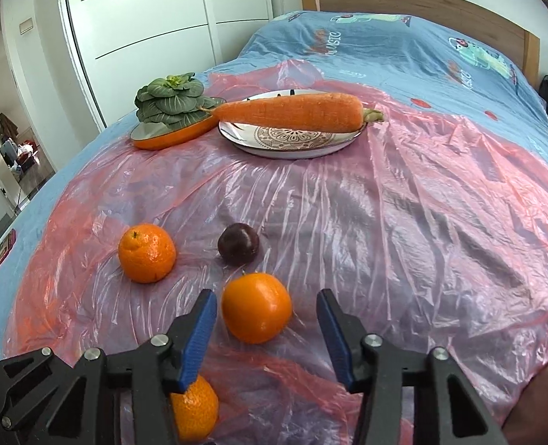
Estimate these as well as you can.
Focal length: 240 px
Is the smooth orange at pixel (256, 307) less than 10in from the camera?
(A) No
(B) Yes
(B) Yes
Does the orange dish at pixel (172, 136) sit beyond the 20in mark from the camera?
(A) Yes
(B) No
(B) No
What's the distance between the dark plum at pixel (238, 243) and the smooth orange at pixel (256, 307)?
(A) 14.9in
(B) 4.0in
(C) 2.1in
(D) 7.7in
(C) 2.1in
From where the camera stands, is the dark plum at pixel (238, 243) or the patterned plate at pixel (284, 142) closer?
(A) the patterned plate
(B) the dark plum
(B) the dark plum
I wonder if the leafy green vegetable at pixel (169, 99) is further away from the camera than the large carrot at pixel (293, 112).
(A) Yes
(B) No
(A) Yes
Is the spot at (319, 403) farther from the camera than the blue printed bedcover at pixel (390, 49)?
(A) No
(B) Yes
(A) No
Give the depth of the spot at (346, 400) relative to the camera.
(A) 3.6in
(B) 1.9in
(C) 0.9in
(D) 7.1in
(A) 3.6in
